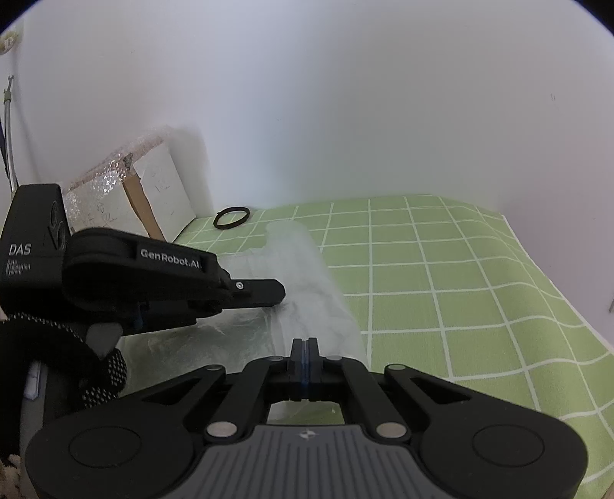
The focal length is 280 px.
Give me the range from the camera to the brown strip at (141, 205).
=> 15 inches.
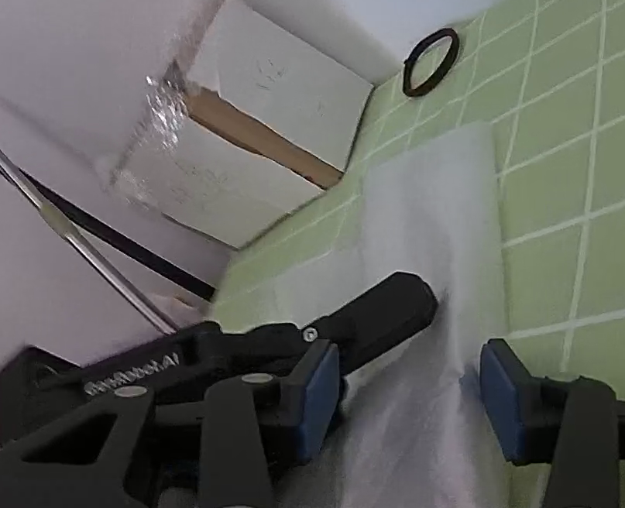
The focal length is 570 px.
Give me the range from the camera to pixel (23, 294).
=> 29 inches.
